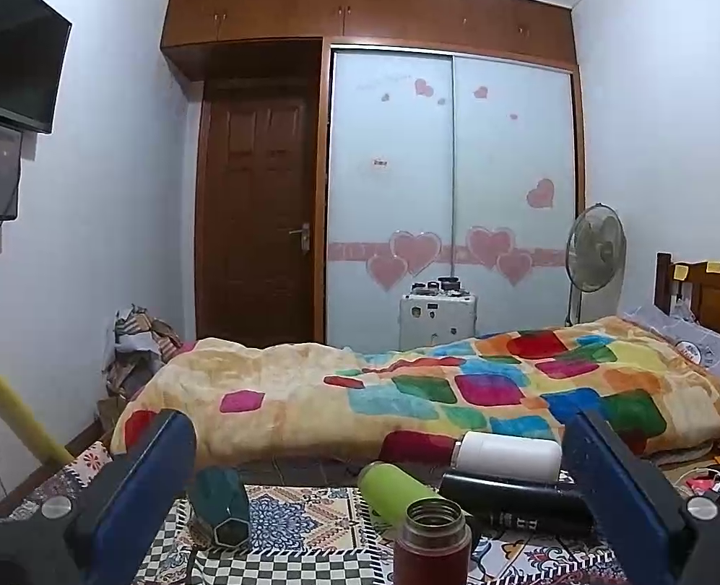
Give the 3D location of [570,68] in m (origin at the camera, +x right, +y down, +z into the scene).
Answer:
(1.290, -1.390, 2.269)

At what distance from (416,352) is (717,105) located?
1.511 metres

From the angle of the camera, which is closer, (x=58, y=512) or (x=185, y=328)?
(x=58, y=512)

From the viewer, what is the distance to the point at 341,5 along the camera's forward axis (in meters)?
2.193

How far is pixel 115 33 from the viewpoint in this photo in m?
1.635

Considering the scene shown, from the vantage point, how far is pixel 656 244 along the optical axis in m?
1.702

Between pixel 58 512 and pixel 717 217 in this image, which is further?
pixel 717 217

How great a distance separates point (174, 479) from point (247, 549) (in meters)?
0.407

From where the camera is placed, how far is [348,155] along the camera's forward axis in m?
2.353

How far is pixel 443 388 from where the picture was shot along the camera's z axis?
1010 millimetres

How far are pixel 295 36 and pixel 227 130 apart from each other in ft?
3.067

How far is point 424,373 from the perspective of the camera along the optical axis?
1070mm

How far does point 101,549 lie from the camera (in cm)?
6.3

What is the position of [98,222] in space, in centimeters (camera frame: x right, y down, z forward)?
(-120.8, -31.4, 177.6)

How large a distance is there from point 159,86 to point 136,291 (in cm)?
123.8

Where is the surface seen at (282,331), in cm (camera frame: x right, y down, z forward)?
(-53.9, 26.6, 303.6)

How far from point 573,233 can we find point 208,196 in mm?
2333

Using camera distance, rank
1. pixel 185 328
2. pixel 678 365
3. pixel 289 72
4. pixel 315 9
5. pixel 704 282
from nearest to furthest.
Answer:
1. pixel 678 365
2. pixel 704 282
3. pixel 315 9
4. pixel 289 72
5. pixel 185 328

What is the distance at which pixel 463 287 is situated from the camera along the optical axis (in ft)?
7.939

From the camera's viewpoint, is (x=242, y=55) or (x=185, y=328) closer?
(x=242, y=55)

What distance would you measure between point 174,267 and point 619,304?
272.2 centimetres

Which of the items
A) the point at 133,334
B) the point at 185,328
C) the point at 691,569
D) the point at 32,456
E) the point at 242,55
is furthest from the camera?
the point at 185,328

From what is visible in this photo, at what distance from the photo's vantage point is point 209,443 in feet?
2.531
